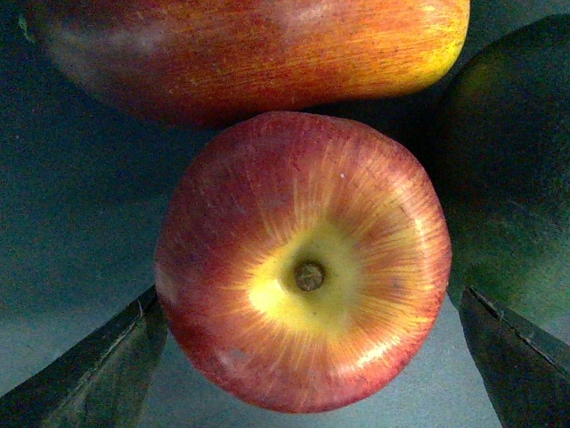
Prompt: Looking at this photo, what's the depth of the dark green fruit at pixel (513, 170)?
A) 26.2 cm
B) 15.0 cm
C) 4.9 cm
D) 8.5 cm
Response: D) 8.5 cm

Prompt: What's the straight distance from the dark teal desk at pixel (71, 195) over to the surface at (487, 368)?
A) 5.3 cm
B) 15.2 cm
C) 10.7 cm
D) 7.6 cm
Response: B) 15.2 cm

Prompt: Is the apple at pixel (303, 264) at less than 17 cm from the camera?
A) No
B) Yes
Response: B) Yes

Prompt: What distance is the surface at (248, 204) from the camera at?
A) 3.4 cm
B) 1.7 cm
C) 7.0 cm
Response: C) 7.0 cm

Prompt: depth from camera for the larger red-orange oval fruit at pixel (249, 53)
A) 7.9 cm
B) 13.2 cm
Response: A) 7.9 cm

Prompt: depth from camera for the dark teal desk at pixel (71, 195)
A) 13.9 cm
B) 21.3 cm
Response: A) 13.9 cm

Prompt: What is the distance between the camera and the surface at (316, 362)?
A) 16.7 cm
B) 7.3 cm
C) 11.1 cm
D) 25.1 cm
Response: B) 7.3 cm

Prompt: Report the depth value at the surface at (345, 375).
A) 1.7 cm
B) 3.6 cm
C) 7.4 cm
D) 15.4 cm
Response: C) 7.4 cm

